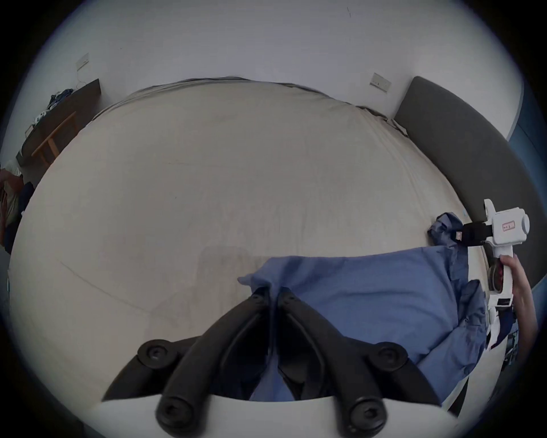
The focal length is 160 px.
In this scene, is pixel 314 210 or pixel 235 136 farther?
pixel 235 136

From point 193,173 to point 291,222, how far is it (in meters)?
0.166

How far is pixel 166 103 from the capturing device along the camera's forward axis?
1.319 ft

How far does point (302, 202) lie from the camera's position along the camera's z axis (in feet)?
0.749

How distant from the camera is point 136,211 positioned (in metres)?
0.171

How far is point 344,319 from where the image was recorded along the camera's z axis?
137mm

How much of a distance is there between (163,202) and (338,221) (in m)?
0.247

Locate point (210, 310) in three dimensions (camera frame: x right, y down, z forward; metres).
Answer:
(-0.060, 0.087, 0.132)

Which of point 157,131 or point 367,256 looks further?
point 157,131

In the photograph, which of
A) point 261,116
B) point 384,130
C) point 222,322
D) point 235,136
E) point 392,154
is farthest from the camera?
point 384,130

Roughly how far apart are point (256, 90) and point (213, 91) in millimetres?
189

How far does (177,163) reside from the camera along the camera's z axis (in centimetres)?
23.3

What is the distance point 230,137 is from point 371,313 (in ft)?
1.221

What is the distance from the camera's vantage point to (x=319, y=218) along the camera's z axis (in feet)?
0.715

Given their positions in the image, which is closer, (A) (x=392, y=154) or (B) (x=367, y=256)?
(B) (x=367, y=256)

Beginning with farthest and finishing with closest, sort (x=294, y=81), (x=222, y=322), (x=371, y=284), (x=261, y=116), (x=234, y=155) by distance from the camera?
(x=294, y=81), (x=261, y=116), (x=234, y=155), (x=371, y=284), (x=222, y=322)

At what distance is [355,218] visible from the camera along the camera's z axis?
23.0cm

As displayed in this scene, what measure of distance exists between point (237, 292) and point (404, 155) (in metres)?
0.750

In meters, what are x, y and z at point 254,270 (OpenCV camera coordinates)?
(-0.020, 0.053, 0.164)

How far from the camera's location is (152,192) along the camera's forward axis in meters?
0.192

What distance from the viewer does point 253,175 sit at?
24.2 centimetres

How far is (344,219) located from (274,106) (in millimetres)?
451

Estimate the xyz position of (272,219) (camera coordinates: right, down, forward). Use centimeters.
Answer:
(-0.2, -0.1, 20.3)
